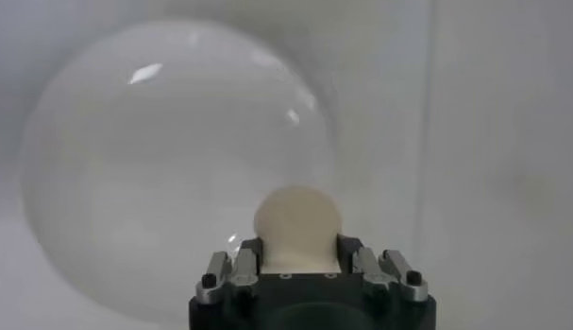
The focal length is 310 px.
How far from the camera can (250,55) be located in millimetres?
345

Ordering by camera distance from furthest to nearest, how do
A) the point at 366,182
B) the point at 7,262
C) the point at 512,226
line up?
the point at 512,226 → the point at 366,182 → the point at 7,262

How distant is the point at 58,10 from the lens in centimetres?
29.2

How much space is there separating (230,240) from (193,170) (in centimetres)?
9.1

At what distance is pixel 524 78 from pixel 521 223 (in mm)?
241

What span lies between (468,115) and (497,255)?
234mm

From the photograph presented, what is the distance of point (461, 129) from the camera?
46.7 cm

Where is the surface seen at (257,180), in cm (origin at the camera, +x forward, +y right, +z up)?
(36.8, -3.5, -1.8)

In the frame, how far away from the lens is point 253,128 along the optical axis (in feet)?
1.184

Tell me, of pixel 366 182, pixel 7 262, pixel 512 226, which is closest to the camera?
pixel 7 262

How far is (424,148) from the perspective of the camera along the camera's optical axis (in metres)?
0.461

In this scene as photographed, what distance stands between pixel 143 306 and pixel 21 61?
0.264 m

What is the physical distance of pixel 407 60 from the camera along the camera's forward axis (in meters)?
0.439

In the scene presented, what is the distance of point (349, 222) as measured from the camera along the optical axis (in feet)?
1.386

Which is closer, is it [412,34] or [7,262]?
[7,262]

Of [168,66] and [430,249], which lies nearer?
[168,66]

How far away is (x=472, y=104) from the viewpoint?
18.61 inches

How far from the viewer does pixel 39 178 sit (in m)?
0.288

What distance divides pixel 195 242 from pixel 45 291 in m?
0.147

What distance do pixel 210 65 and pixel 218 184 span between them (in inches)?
5.12

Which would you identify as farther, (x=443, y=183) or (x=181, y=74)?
(x=443, y=183)

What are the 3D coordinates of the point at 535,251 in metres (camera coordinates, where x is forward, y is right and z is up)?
(0.530, 0.432, -0.149)

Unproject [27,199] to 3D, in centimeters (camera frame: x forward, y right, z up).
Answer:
(28.9, -24.4, -3.3)
